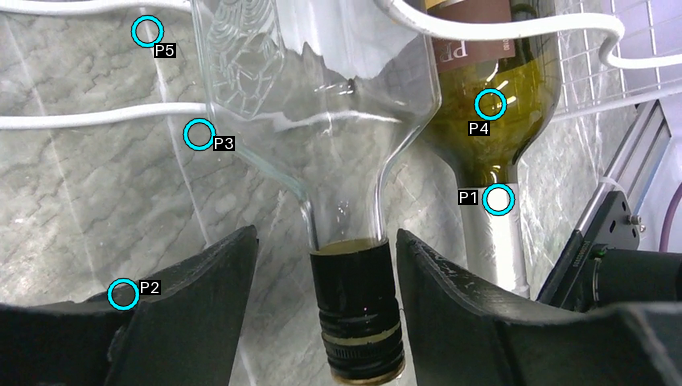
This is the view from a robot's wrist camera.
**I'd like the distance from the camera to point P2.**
3.0 in

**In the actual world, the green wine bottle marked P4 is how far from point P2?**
5.9 in

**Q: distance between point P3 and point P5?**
1.8 in

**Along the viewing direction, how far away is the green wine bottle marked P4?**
6.0 in

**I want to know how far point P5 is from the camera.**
5.4 in

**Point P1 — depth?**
6.6 in

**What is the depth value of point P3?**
5.8 in

